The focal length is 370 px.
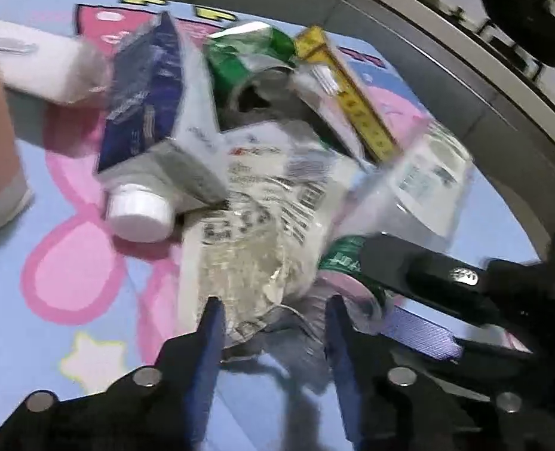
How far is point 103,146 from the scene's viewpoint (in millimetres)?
142

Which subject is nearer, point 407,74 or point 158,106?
point 158,106

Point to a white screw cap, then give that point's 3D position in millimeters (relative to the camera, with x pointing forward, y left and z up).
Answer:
(141,214), at (139, 54, 4)

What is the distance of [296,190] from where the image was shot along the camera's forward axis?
0.550 feet

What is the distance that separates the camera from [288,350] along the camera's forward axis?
0.541ft

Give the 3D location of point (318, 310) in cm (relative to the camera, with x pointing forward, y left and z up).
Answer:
(13.8, -1.6, -3.3)

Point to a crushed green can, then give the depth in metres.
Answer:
[250,60], 0.209 metres

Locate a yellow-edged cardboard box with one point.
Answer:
(352, 101)

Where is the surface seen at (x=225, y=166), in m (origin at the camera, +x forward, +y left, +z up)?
(0.162, 0.023, 0.026)

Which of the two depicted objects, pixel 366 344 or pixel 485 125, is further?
pixel 485 125

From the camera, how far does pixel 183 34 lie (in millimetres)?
181

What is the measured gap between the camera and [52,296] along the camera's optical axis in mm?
128

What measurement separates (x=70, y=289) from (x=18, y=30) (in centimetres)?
13.1

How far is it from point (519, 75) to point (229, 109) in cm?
65.3

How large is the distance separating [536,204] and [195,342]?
2.475ft

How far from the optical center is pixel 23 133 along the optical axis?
0.536 ft

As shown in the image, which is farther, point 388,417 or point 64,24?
point 64,24

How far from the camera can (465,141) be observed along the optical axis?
64.7cm

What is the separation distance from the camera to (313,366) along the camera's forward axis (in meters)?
0.165
